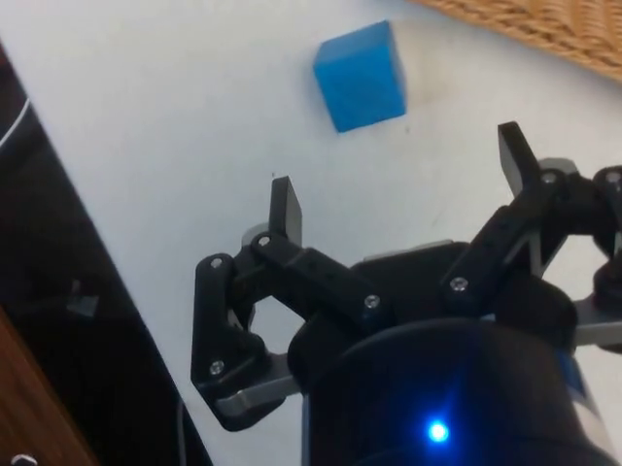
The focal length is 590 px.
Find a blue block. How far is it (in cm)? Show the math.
Location: (360, 77)
Opposite edges: (347, 34), (374, 122)
Span in the image = √((374 − 347)² + (122 − 34)²) = 92 px
Real span ≈ 6.3 cm
Distance from the camera = focal length × real span ÷ span in the image = 590 × 6.3 ÷ 92 = 40.4 cm
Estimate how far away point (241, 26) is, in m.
0.412
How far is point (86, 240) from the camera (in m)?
1.645
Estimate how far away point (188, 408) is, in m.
0.671
